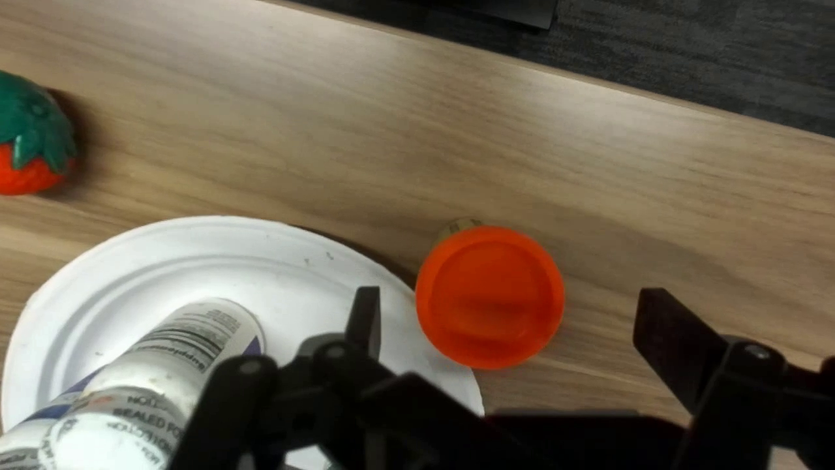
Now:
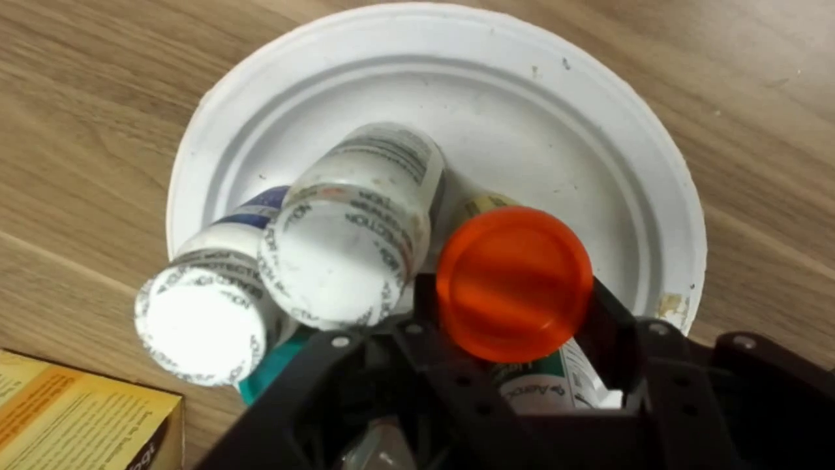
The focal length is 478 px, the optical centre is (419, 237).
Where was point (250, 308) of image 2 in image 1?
out of view
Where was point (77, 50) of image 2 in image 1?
out of view
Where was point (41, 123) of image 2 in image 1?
out of view
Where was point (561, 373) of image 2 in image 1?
out of view
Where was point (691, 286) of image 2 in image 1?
hidden
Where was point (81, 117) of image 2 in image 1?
out of view
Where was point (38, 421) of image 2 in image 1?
out of view
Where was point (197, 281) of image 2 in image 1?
out of view
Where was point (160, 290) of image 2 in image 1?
out of view
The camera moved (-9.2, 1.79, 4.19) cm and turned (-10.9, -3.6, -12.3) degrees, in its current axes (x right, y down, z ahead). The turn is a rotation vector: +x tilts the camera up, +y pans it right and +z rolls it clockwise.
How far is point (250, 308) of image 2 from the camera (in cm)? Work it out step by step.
Match in image 1: out of view, so can't triangulate
Estimated depth ≈ 13.0 cm
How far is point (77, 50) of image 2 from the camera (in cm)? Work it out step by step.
Match in image 1: out of view, so can't triangulate
Estimated depth ≈ 19.5 cm
